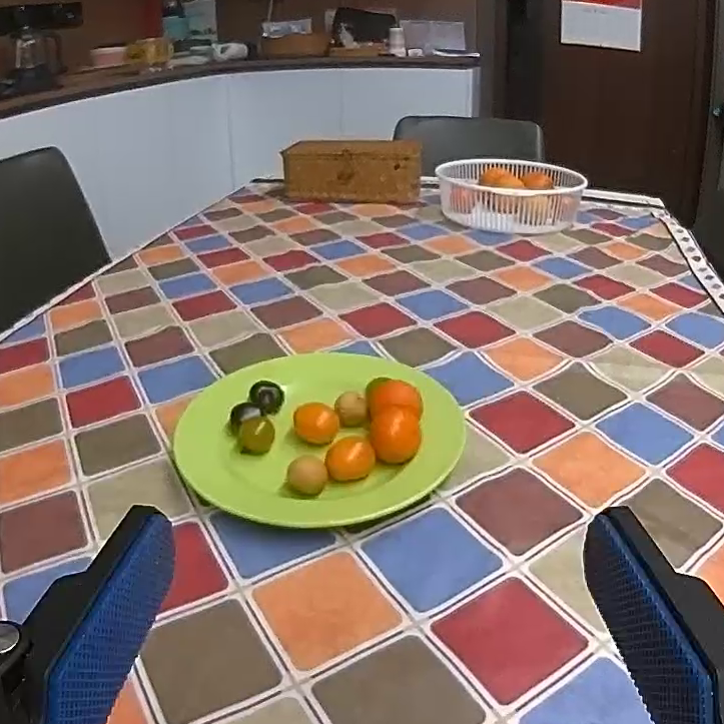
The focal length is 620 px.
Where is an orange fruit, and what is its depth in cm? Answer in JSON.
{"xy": [350, 461], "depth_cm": 41.8}
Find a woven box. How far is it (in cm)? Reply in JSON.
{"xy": [322, 166], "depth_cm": 111.2}
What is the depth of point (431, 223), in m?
1.004
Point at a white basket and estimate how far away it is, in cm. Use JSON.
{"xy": [468, 202], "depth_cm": 95.2}
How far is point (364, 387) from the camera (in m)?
0.530
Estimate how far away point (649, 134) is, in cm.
230.0
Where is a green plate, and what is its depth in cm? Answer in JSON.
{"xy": [239, 483], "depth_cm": 41.7}
